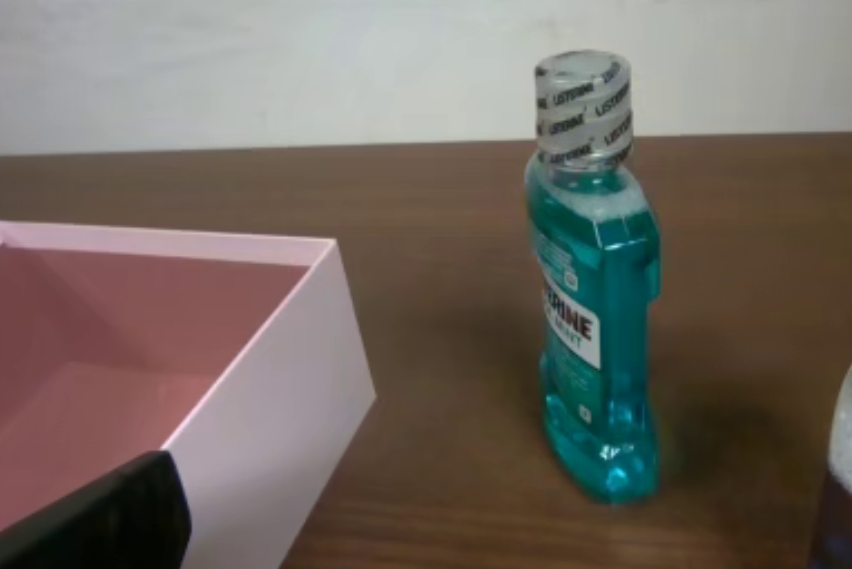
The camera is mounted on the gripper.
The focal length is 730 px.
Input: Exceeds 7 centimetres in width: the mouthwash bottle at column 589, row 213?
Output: no
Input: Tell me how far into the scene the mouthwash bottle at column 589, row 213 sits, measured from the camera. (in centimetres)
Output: roughly 23.8 centimetres
